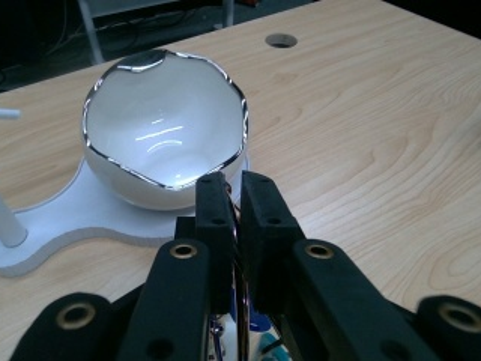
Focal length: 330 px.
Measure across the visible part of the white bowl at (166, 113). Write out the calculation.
True size ≈ 12.8 cm
Edge pixels: (165, 50), (165, 209)
Apparent size = 209 − 50 = 159 px
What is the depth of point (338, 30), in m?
0.525
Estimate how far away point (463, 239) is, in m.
0.275
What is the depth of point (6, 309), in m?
0.248
